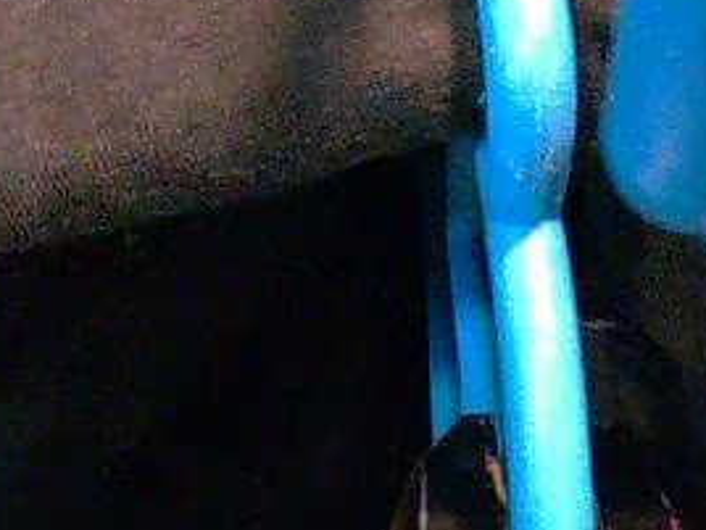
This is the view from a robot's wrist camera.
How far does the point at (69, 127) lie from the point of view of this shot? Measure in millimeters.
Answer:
91 millimeters
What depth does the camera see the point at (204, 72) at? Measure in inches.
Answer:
3.6 inches
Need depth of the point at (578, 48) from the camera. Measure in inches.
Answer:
3.1 inches
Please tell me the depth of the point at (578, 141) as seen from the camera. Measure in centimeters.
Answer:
7.8 centimeters
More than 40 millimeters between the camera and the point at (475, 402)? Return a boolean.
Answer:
true
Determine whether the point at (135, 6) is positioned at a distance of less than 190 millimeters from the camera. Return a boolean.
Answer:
true
